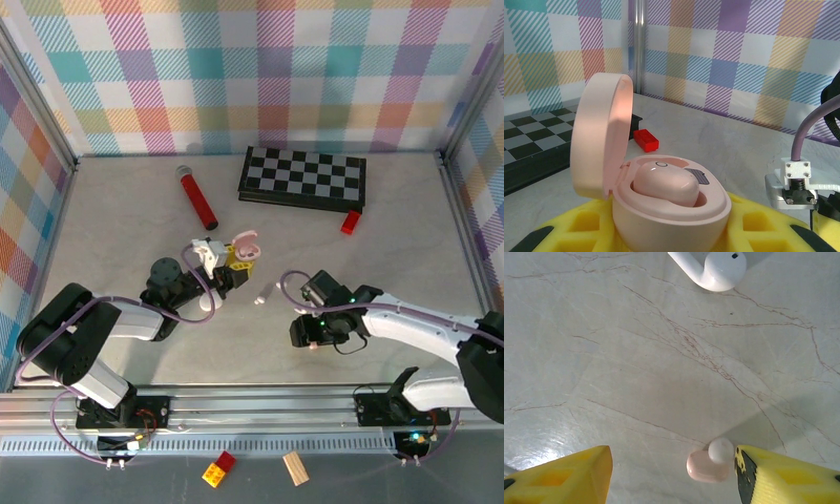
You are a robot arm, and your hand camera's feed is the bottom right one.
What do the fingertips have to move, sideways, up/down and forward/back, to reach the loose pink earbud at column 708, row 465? The fingertips need to go 0.7 inches to the right, 0.7 inches down and 0.4 inches forward.
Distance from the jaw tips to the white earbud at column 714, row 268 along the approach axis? Still 0.7 inches.
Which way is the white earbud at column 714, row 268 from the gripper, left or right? Looks like right.
